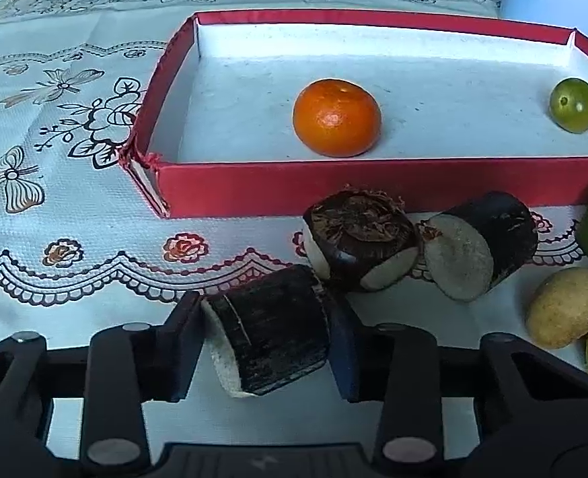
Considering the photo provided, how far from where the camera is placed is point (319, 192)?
0.20 meters

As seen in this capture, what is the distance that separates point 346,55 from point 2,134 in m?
0.24

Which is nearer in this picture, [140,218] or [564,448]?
[564,448]

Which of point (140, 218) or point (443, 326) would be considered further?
point (140, 218)

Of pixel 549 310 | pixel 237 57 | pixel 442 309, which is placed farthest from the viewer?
pixel 237 57

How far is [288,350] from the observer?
0.13 metres

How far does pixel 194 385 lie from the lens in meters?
0.15

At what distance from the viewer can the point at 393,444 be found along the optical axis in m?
0.07

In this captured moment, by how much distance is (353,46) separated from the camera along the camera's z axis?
0.35 metres

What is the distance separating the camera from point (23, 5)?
499 mm

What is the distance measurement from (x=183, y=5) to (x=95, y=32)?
95 mm

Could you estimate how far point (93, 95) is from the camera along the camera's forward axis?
0.31 m

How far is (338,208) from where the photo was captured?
18.9 cm

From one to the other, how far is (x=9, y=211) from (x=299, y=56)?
227 mm

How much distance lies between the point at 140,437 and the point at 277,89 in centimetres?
27.4

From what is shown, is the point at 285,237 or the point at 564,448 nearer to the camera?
the point at 564,448

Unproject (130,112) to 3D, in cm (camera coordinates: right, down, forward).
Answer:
(-9.9, -7.6, 28.7)

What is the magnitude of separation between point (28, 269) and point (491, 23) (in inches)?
14.11

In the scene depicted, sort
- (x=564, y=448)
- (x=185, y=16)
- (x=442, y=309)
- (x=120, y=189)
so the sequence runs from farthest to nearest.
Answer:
(x=185, y=16), (x=120, y=189), (x=442, y=309), (x=564, y=448)

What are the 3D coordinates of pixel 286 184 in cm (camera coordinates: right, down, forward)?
(-0.3, -2.1, 20.0)

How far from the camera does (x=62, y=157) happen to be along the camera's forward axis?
249mm

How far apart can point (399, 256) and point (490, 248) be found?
0.03 meters

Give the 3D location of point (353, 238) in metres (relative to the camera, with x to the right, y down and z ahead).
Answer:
(0.021, 0.000, 0.179)
